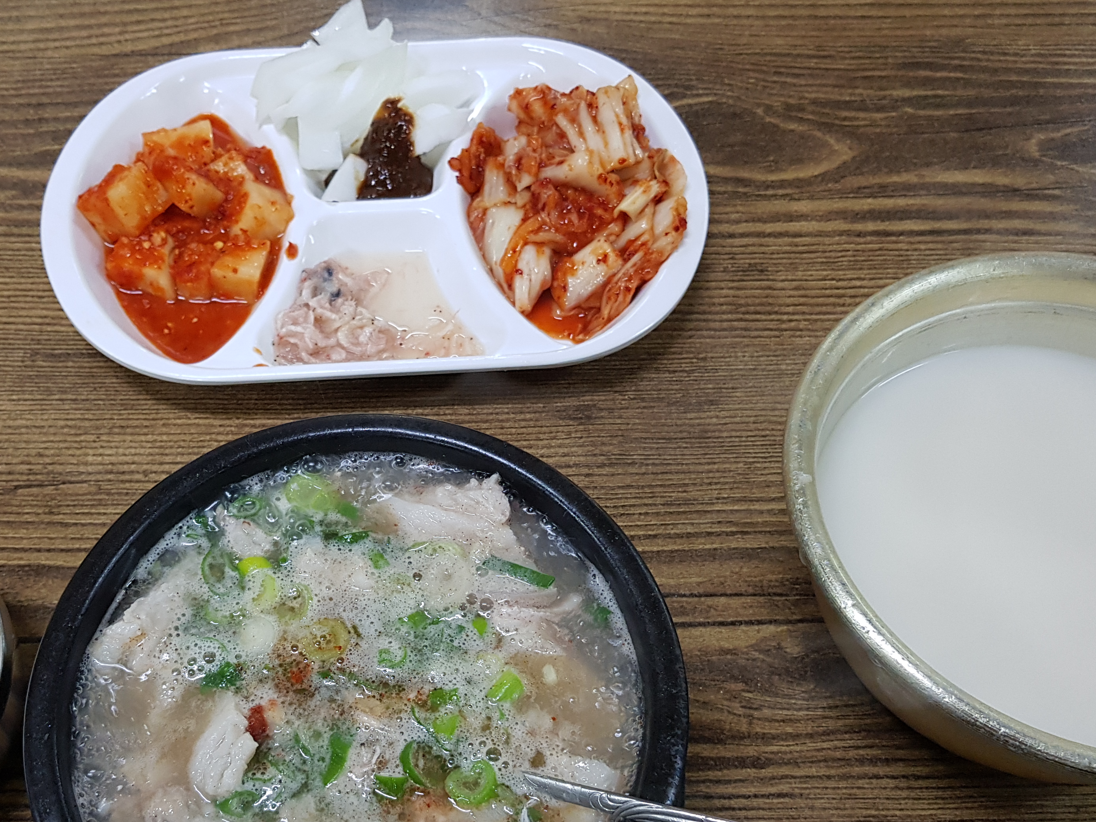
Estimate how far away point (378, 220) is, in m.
0.454
